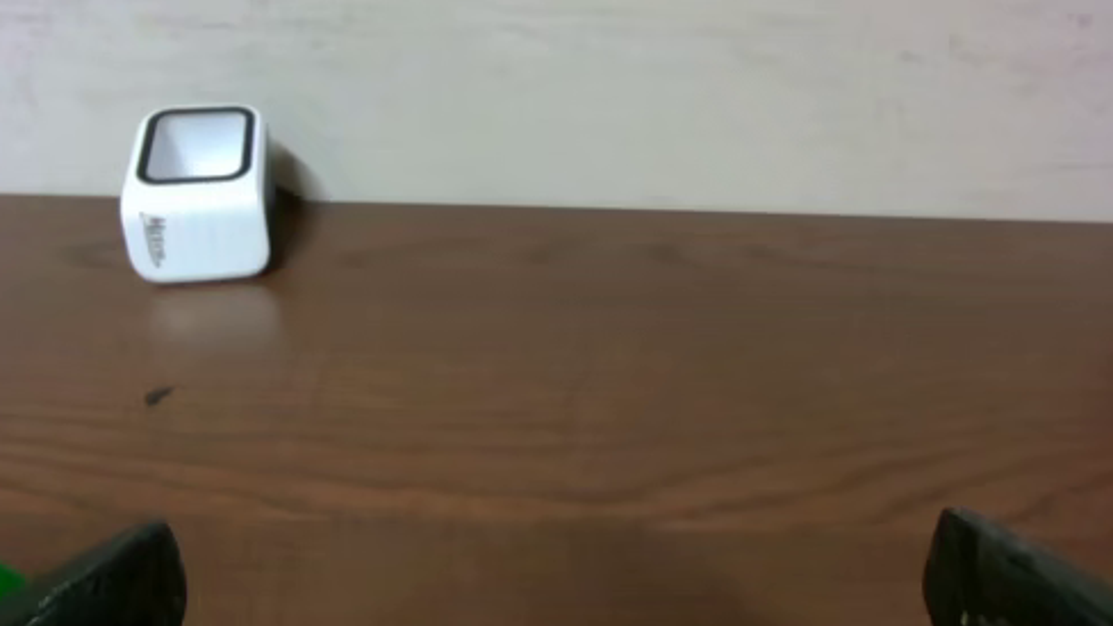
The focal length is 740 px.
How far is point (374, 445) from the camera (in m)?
0.359
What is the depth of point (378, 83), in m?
0.566
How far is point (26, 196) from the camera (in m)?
0.609
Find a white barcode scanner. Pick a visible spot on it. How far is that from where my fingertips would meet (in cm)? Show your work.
Where the fingertips would meet: at (540, 582), depth ≈ 9.5 cm
White barcode scanner: at (196, 199), depth ≈ 46.6 cm
Ahead = object depth - fingertip depth = 46.6 - 9.5 = 37.1 cm
Right of the fingertips ≈ -21.8 cm
Down from the fingertips ≈ -10.6 cm
Distance = sqrt(ahead^2 + right^2 + down^2) = sqrt(37.1^2 + (-21.8)^2 + (-10.6)^2) = 44.3 cm
